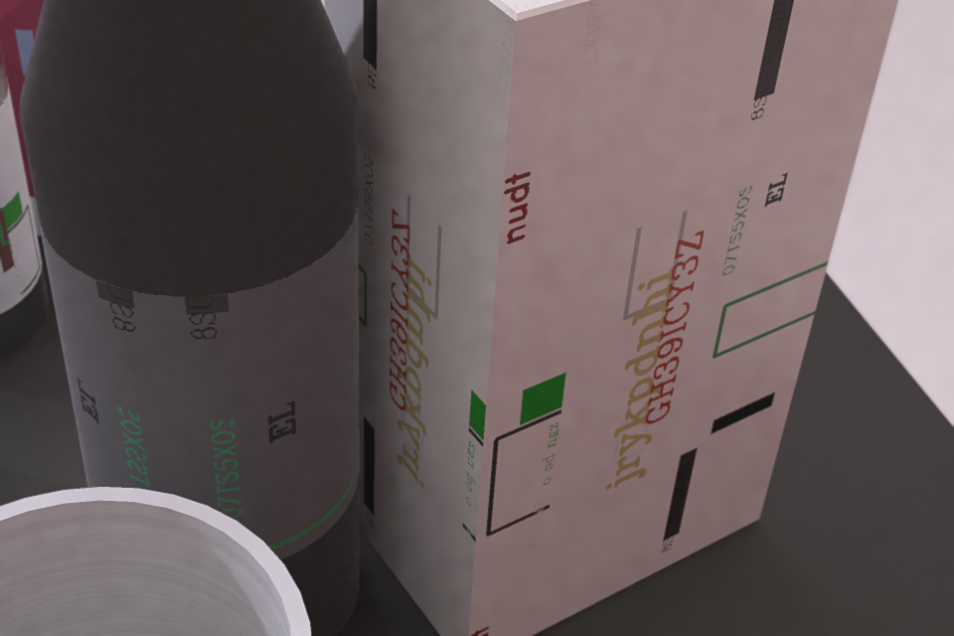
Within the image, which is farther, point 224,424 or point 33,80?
point 224,424

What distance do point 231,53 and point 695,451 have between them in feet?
0.51

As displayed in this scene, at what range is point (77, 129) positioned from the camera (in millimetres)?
234

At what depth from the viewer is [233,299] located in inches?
9.88

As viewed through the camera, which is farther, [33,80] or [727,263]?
[727,263]

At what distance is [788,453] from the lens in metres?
0.39

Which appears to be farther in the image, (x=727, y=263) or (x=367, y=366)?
(x=367, y=366)

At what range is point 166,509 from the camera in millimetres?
231

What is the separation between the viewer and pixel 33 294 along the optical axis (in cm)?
40.4

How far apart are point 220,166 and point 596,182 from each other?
0.07 m

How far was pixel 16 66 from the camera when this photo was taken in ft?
1.33

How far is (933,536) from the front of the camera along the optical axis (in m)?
0.37

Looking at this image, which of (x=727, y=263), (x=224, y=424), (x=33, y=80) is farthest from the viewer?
(x=727, y=263)

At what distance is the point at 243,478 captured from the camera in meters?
0.28

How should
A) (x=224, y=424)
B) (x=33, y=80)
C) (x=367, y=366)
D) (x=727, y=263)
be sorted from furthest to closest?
(x=367, y=366)
(x=727, y=263)
(x=224, y=424)
(x=33, y=80)

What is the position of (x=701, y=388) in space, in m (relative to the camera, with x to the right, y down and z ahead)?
(0.050, 0.016, 0.315)

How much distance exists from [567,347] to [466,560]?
5.9cm

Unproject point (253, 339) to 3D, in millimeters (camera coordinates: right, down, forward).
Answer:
(-41, 4, 259)

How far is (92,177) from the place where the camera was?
23.5cm

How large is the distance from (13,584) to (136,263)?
0.189 ft

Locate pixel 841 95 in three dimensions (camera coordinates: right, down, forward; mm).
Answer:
(72, -44, 280)

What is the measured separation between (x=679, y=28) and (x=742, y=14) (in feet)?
0.05

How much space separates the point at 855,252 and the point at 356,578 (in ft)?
5.88
